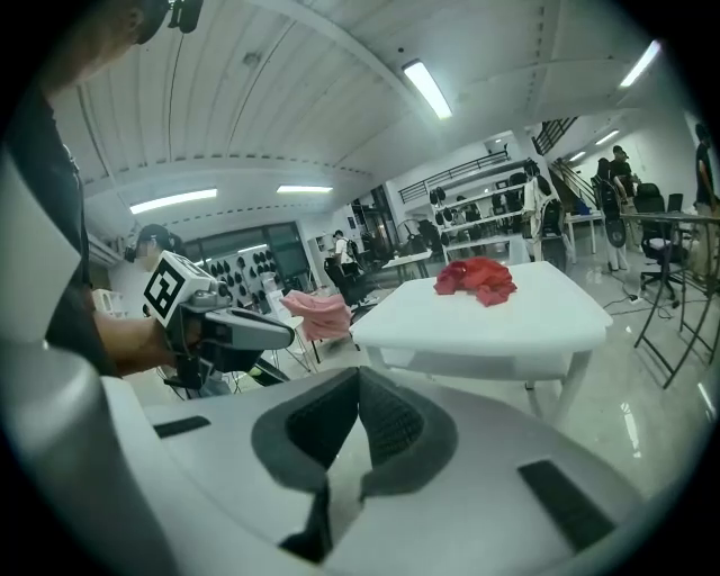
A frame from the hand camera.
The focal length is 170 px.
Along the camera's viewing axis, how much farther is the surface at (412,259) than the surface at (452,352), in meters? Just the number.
1.9
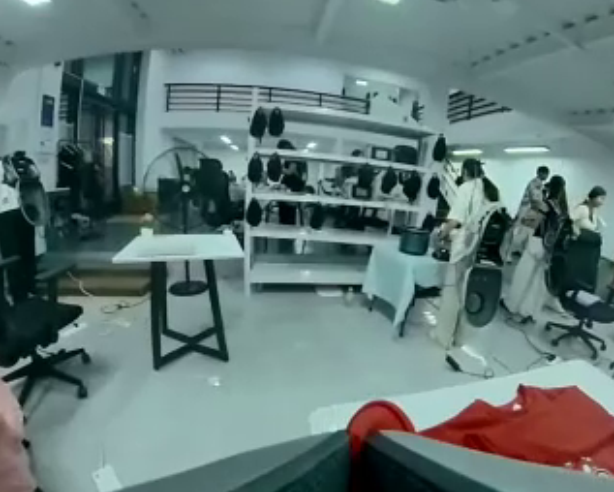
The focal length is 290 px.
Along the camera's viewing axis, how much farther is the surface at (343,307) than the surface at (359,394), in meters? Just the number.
1.3
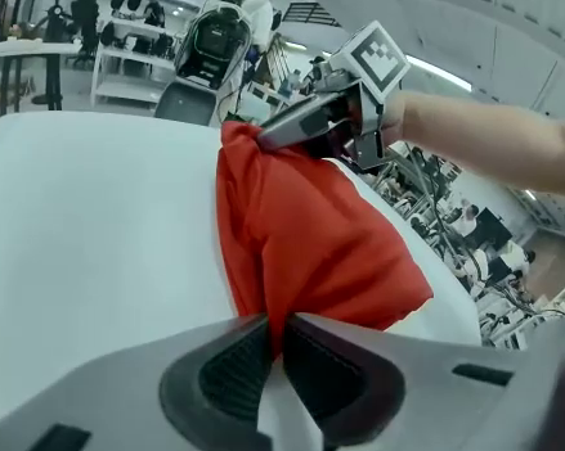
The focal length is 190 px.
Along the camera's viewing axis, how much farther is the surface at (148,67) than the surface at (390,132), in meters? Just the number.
2.2
